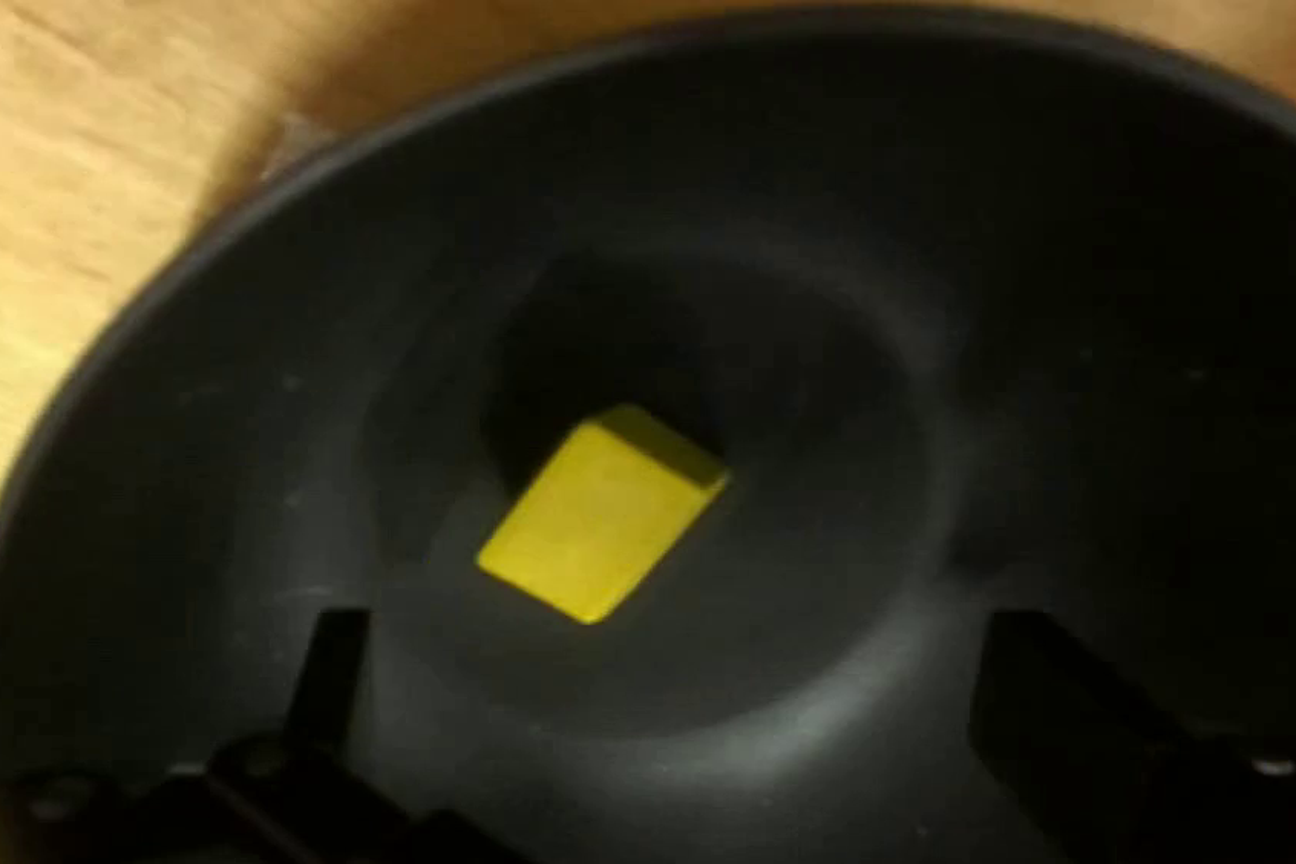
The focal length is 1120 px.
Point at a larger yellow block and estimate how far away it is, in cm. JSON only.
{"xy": [619, 495], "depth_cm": 15.1}
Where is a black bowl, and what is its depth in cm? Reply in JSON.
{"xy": [1027, 296], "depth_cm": 14.2}
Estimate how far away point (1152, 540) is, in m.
0.152
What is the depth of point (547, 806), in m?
0.189
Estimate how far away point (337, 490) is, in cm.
16.5
